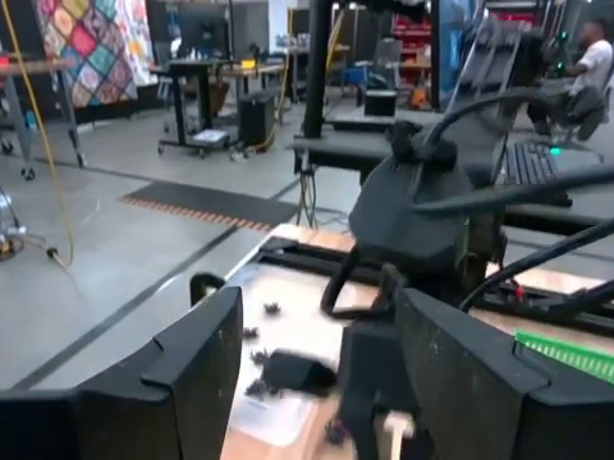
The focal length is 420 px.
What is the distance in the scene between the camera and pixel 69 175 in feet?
12.450

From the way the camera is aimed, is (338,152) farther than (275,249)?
Yes

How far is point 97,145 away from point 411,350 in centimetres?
533.4

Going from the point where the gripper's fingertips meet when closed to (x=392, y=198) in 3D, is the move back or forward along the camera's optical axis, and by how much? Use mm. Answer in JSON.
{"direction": "forward", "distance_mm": 119}

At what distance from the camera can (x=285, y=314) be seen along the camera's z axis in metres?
0.651

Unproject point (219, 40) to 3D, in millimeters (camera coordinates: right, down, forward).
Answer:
(-899, -1938, 4179)

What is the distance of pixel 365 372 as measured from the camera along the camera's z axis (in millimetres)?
221

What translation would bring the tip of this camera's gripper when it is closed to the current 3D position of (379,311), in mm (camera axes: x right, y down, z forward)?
(42, 32, 158)

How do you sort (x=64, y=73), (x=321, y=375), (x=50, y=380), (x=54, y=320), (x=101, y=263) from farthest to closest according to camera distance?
(x=64, y=73) → (x=101, y=263) → (x=54, y=320) → (x=50, y=380) → (x=321, y=375)

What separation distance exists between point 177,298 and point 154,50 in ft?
16.196

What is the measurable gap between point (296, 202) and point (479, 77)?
293.4cm

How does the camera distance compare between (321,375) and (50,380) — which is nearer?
(321,375)

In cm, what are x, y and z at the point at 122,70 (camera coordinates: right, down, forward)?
(-258.0, -222.1, 562.0)

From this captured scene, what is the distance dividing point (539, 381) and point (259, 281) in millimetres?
678

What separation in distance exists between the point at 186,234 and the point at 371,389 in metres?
2.682

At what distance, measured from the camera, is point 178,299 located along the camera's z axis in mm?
2102

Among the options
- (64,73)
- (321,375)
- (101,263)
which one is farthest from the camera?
(64,73)

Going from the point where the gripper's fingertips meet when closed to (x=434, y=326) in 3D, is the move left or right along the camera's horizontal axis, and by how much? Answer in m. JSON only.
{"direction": "right", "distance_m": 0.022}

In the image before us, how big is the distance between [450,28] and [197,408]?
3.920ft

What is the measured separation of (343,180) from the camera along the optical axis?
3.597 m

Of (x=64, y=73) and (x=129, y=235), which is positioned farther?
(x=64, y=73)

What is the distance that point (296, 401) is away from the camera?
49.9 centimetres

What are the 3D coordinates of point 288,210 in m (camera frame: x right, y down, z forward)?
(-0.146, -0.150, 3.148)

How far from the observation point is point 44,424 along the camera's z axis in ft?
0.112

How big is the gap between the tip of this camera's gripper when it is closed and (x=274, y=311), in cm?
55.9

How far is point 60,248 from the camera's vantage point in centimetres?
254.2

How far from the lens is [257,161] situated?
166.38 inches
